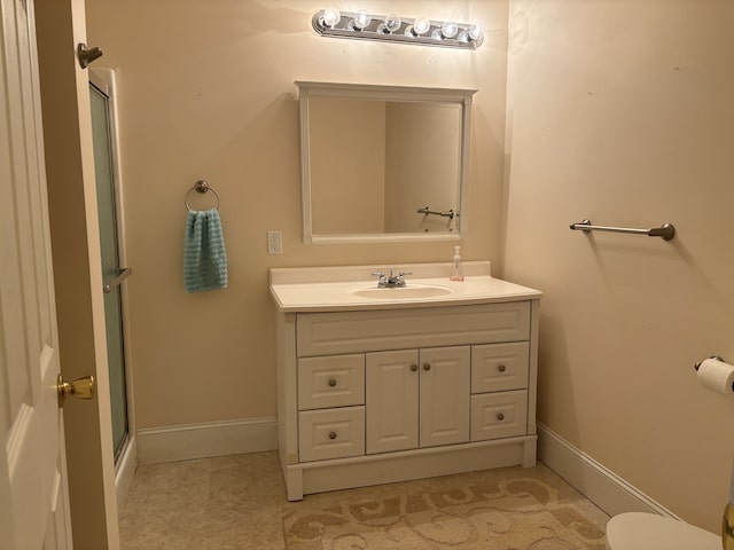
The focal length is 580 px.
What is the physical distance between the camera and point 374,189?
2699mm

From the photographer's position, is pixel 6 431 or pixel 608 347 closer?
pixel 6 431

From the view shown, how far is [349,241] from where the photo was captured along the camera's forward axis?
2.74 m

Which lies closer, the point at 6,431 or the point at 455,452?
the point at 6,431

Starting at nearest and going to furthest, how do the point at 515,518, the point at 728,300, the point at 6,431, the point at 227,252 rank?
the point at 6,431 → the point at 728,300 → the point at 515,518 → the point at 227,252

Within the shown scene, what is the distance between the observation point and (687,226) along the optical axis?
1809 millimetres

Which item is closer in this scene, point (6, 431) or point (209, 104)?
point (6, 431)

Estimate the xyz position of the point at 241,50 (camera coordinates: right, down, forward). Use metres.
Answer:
(-0.55, -0.98, 2.52)

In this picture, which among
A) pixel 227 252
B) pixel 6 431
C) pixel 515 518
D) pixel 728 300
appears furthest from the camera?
pixel 227 252

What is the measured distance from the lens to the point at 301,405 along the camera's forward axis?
227cm

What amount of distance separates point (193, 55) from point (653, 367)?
219 centimetres

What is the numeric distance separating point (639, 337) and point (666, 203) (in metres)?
0.48

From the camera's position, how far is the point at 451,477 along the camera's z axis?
2492mm

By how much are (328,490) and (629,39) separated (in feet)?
6.74

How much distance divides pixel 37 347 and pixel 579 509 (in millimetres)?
2084

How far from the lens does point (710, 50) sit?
1.72 metres

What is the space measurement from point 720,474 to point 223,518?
1.71 m

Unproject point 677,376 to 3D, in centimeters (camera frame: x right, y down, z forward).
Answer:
(101, 33, 188)

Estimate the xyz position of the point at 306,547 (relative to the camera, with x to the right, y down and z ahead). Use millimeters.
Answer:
(-210, 951, 2020)

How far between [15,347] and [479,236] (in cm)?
247

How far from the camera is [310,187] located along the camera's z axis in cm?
264

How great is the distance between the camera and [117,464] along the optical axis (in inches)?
90.0

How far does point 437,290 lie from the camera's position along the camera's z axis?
8.71 feet
